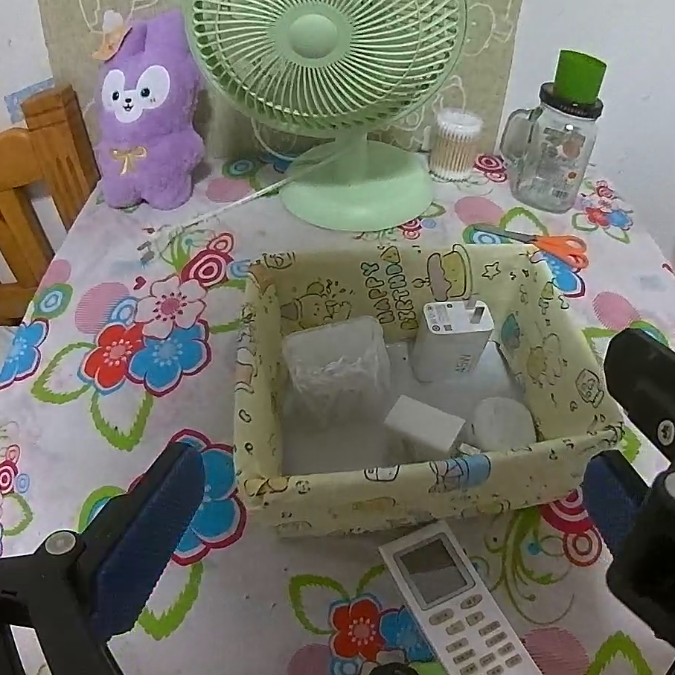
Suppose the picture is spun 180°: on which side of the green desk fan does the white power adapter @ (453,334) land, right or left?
left
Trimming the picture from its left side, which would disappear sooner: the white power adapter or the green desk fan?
the green desk fan
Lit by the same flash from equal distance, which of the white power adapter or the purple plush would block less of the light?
the white power adapter
